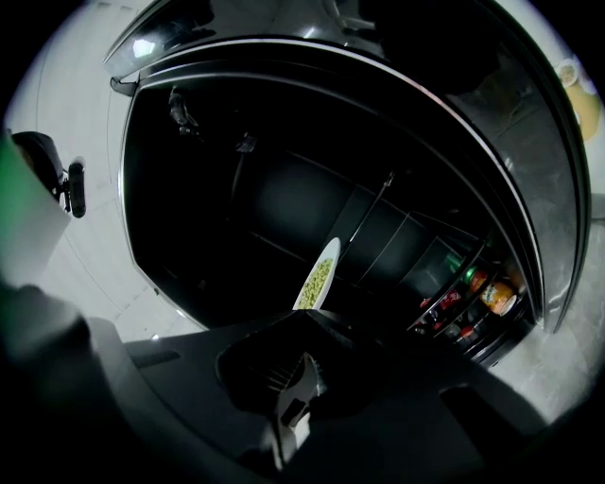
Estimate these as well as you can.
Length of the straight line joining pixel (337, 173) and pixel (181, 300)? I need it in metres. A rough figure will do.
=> 0.42 m
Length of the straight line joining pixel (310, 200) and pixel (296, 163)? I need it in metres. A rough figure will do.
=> 0.10 m
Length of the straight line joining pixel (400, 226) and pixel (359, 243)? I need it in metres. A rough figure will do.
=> 0.12 m
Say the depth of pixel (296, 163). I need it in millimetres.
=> 338 mm
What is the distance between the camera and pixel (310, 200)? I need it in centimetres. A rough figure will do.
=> 37 cm
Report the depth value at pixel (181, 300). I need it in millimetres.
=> 198 mm
